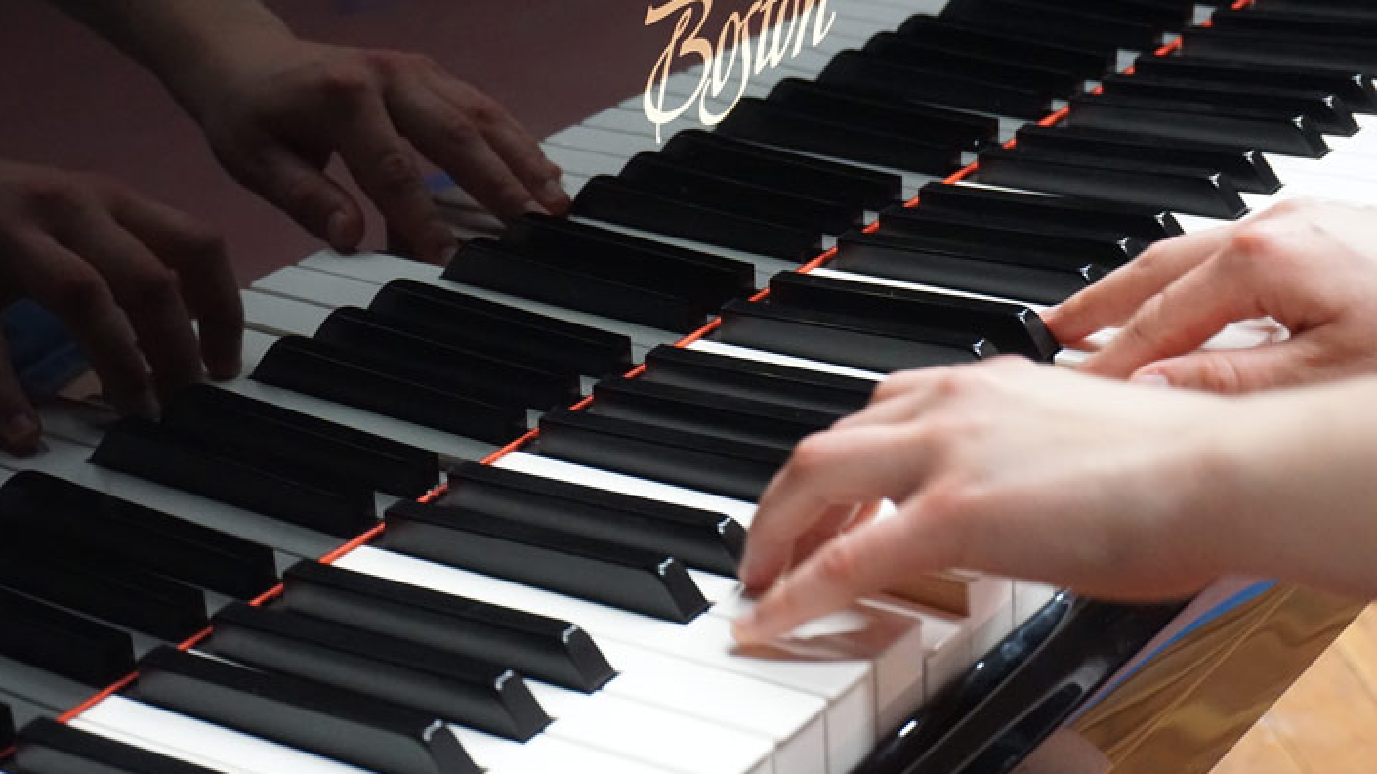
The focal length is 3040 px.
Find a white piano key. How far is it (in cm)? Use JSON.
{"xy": [665, 642], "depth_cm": 70.1}
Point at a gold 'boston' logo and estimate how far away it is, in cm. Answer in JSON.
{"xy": [731, 45], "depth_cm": 88.7}
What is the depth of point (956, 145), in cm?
93.8
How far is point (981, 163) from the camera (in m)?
0.944
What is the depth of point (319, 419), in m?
0.765
